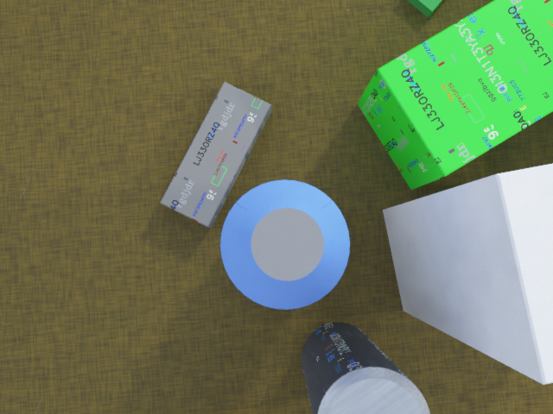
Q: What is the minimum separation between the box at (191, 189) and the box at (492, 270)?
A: Approx. 108 millimeters
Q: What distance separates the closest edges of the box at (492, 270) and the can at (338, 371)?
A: Approx. 33 millimeters
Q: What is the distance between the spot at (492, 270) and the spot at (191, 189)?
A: Approx. 212 millimeters
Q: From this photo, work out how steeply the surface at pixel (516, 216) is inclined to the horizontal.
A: Approx. 0 degrees
